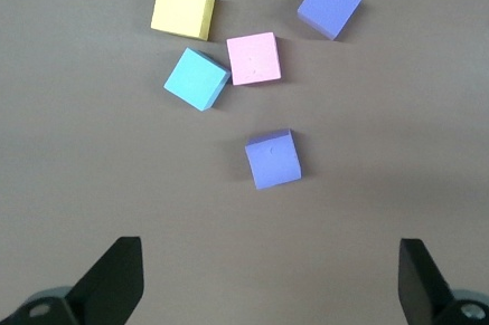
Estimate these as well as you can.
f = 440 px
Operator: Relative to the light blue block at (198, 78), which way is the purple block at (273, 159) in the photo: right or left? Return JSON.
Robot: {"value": "right"}
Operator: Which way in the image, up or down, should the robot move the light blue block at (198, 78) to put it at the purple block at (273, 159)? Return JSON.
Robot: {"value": "down"}
